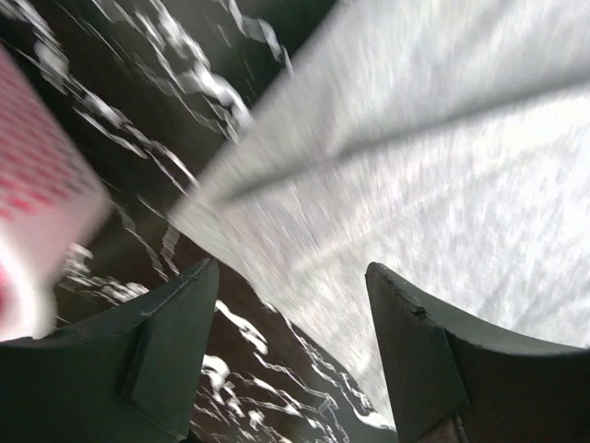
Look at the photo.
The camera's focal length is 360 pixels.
> Does the grey shirt at x=442, y=166 fall at a range of less than 0.12 meters from the camera?
No
> Looking at this photo, is point x=398, y=305 farther from the camera than point x=410, y=272?
No
> Of point x=34, y=64 and point x=388, y=29, which has the smaller depth?
Point x=388, y=29
> So how far away from us is point x=287, y=148 in this picture?
0.201 meters
> Measure how far the grey shirt at x=442, y=166 and point x=267, y=185 are from each other.
0.097 meters
